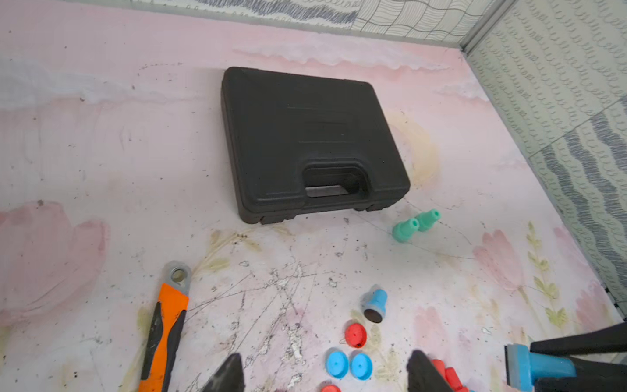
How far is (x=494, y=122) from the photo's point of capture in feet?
2.251

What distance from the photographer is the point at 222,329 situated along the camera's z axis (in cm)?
30.9

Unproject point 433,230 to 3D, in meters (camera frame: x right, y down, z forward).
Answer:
(0.195, 0.053, 0.470)

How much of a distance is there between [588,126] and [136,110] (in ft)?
2.824

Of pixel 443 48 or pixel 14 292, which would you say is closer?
pixel 14 292

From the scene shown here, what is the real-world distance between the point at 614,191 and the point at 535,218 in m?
0.193

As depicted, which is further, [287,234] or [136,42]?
[136,42]

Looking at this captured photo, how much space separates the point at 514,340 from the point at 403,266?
0.681 feet

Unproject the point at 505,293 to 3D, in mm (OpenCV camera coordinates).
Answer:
(316, 150, 467)

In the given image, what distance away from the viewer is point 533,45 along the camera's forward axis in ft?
2.294

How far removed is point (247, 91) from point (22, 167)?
24.0 centimetres

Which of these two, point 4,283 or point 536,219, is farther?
point 536,219

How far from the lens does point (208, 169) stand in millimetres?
380

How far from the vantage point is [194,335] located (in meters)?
0.299

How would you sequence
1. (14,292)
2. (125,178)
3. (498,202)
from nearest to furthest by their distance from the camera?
(14,292) → (125,178) → (498,202)

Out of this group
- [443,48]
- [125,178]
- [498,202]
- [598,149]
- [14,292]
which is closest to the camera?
[14,292]

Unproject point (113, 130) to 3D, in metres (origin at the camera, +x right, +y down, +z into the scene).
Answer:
(-0.234, -0.072, 0.360)

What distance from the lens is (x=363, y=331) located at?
0.354 m

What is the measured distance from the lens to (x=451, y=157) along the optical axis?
0.569 m

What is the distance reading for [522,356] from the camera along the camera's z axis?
0.180 meters

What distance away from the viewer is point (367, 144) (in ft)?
1.332

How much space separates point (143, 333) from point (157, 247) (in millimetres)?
80

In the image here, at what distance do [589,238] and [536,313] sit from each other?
12.97 inches
